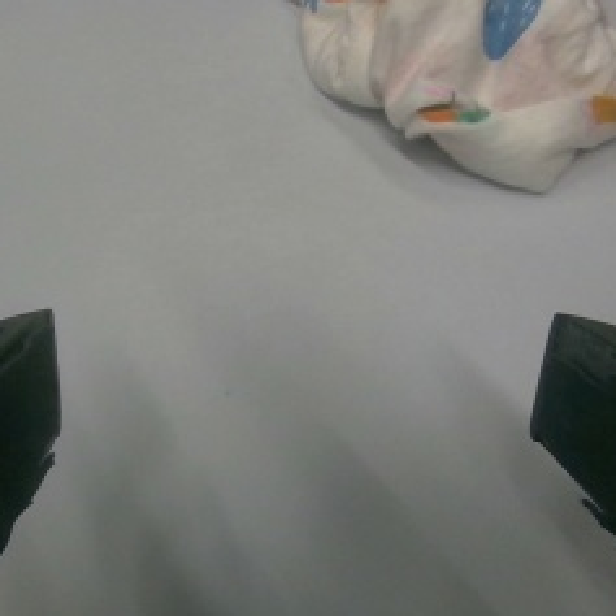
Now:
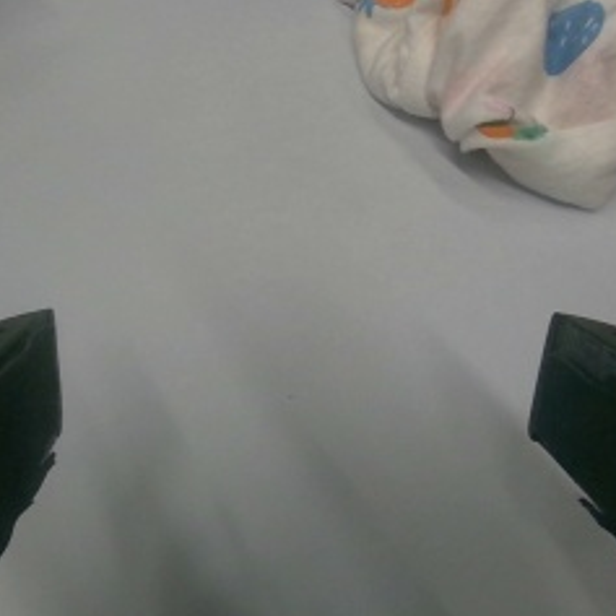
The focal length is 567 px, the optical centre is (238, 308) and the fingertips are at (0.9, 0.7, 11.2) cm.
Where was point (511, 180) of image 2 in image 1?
[457, 165]
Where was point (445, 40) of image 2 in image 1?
[384, 26]
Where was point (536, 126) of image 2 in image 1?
[479, 109]
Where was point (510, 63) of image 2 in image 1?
[449, 47]
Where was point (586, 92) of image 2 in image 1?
[527, 74]
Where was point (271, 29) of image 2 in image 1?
[218, 28]
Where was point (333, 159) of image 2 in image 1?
[279, 152]
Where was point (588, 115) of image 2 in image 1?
[530, 97]
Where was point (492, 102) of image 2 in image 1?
[432, 86]
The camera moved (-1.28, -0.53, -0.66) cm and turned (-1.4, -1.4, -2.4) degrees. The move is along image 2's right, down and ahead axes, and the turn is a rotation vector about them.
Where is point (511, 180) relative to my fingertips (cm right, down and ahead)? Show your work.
Match in image 1: (457, 165)
Lens distortion: small
Without the rotation = (457, 165) rotated by (1.4, 1.4, 2.4) degrees = (481, 158)
Parallax in x = 481 − 511 = -30 px
Pixels from centre = 481 − 238 = 243 px
Depth = (focal length × move right − pixels from centre × move ahead) ÷ parallax = (567 × (-1.28) − 243 × (-0.66)) ÷ (-30) = (-725.76 − (-160.38)) ÷ (-30) = -565.38 ÷ (-30) = 18.8 cm
Right of the camera = (x − centre x) × depth ÷ focal length = (511 − 238) × 18.8 ÷ 567 = 9.1 cm
Down from the camera = (y − centre y) × depth ÷ focal length = (180 − 308) × 18.8 ÷ 567 = -4.2 cm
From the fingertips = (right, down, depth) − fingertips = (9.1, -4.2, 18.8) − (0.9, 0.7, 11.2) = (8.2, -4.9, 7.6) cm
Would closing now pinch that exact spot? no
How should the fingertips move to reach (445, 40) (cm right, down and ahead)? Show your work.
Match in image 1: (384, 26)
Lens distortion: small
Without the rotation = (384, 26) rotated by (1.4, 1.4, 2.4) degrees = (413, 13)
Parallax in x = 413 − 445 = -32 px
Pixels from centre = 413 − 238 = 175 px
Depth = (focal length × move right − pixels from centre × move ahead) ÷ parallax = (567 × (-1.28) − 175 × (-0.66)) ÷ (-32) = (-725.76 − (-115.5)) ÷ (-32) = -610.26 ÷ (-32) = 19.1 cm
Right of the camera = (x − centre x) × depth ÷ focal length = (445 − 238) × 19.1 ÷ 567 = 7.0 cm
Down from the camera = (y − centre y) × depth ÷ focal length = (40 − 308) × 19.1 ÷ 567 = -9.0 cm
From the fingertips = (right, down, depth) − fingertips = (7.0, -9.0, 19.1) − (0.9, 0.7, 11.2) = (6.1, -9.7, 7.9) cm
Would closing now pinch that exact spot? no
